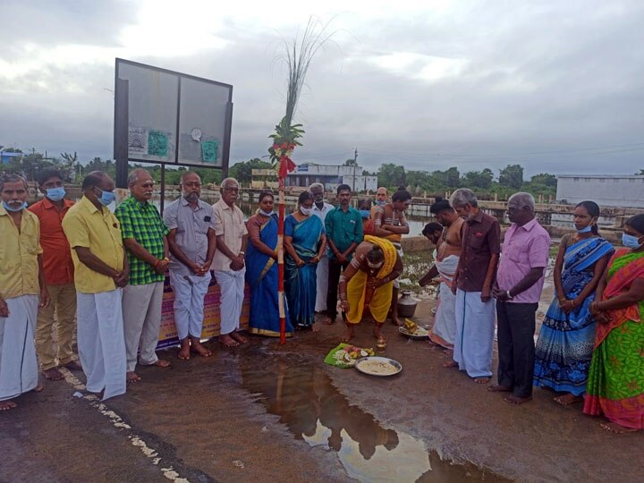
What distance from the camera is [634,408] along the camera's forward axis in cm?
352

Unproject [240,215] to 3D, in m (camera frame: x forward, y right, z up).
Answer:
(5.27, -0.95, 0.31)

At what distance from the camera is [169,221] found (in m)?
4.59

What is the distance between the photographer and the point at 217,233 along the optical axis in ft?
16.3

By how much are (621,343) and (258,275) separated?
3693 mm

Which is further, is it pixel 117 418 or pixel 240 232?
pixel 240 232

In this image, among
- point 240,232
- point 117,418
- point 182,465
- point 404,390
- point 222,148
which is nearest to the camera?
point 182,465

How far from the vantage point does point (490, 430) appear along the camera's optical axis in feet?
11.5

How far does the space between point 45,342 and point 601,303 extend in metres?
4.81

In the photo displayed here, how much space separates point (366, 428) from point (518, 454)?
109cm

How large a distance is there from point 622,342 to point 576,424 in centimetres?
76

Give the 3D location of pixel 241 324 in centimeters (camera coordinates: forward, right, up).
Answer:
(571, -101, -105)

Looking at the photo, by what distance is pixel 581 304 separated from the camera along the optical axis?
12.5ft

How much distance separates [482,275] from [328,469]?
241cm

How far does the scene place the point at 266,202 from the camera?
5.38m

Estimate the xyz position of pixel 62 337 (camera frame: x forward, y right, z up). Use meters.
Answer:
(4.32, -2.49, -0.92)

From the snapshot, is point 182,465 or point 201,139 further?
point 201,139

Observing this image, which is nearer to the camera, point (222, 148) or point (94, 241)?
point (94, 241)

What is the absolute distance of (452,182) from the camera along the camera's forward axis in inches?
2168

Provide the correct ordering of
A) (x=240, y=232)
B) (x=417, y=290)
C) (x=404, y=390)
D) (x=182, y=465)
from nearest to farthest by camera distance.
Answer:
(x=182, y=465), (x=404, y=390), (x=240, y=232), (x=417, y=290)

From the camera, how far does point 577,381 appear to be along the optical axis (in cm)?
391

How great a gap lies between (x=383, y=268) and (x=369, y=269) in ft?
0.49

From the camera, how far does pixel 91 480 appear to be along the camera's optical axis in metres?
2.68
